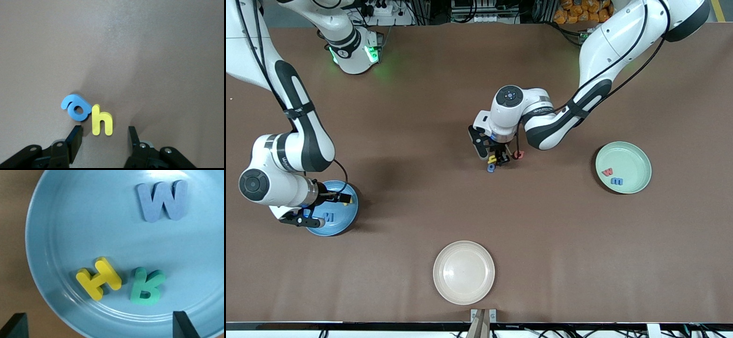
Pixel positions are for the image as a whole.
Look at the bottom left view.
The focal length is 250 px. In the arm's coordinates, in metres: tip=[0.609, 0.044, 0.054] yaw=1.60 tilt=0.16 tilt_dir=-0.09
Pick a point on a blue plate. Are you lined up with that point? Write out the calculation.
Blue plate: at (58, 186)
Spot straight below the gripper: (104, 280)
Gap right in the picture: about -0.033 m
Gap up in the picture: about 0.080 m
Picture right, in the arm's axes = (cos(yaw), sin(yaw)) = (cos(1.60), sin(1.60)) = (-0.029, 1.000)
Picture up, in the arm's axes = (-sin(yaw), cos(yaw)) = (-1.000, -0.029)
Move = gap right * picture right + gap up * picture up = -0.033 * (-0.029, 1.000) + 0.080 * (-1.000, -0.029) = (-0.079, -0.035) m
Goal = tip + move = (0.609, 0.044) + (-0.079, -0.035) = (0.530, 0.009) m
Distance to move = sqrt((-0.079)^2 + (-0.035)^2) = 0.086 m
Lined up (within 0.02 m)? 0.086 >= 0.02, so no
